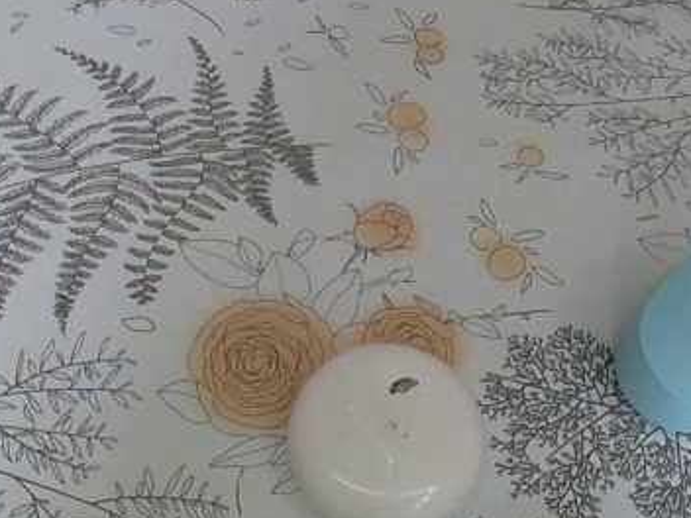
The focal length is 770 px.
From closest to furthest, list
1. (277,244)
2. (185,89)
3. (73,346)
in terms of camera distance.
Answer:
(73,346), (277,244), (185,89)

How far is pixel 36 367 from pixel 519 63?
0.618 feet

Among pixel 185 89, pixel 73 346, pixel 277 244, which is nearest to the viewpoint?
pixel 73 346

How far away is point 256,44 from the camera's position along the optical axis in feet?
0.880

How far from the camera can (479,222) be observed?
0.240 metres

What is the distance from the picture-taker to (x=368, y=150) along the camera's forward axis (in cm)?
25.0

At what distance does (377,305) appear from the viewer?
0.222 m

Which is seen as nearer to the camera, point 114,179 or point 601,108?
point 114,179

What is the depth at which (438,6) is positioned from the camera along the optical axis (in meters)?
0.285

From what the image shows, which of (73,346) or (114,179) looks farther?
(114,179)

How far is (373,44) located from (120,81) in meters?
0.087

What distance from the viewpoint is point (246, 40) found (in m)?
0.268

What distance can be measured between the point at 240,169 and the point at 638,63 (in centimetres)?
15.1

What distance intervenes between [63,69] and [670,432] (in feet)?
0.717

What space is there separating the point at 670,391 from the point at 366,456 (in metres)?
0.080

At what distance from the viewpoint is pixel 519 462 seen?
203 mm

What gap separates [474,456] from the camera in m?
0.184

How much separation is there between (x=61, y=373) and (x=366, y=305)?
0.086 metres

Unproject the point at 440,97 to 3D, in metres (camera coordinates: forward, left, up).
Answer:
(0.264, -0.032, 0.054)

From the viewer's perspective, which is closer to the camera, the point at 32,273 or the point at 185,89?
the point at 32,273

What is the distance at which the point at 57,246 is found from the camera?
223 mm

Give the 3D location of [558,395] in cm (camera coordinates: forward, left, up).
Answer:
(21.4, -6.1, -3.9)

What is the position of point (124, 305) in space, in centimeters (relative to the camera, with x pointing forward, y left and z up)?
(21.5, 6.2, -1.3)
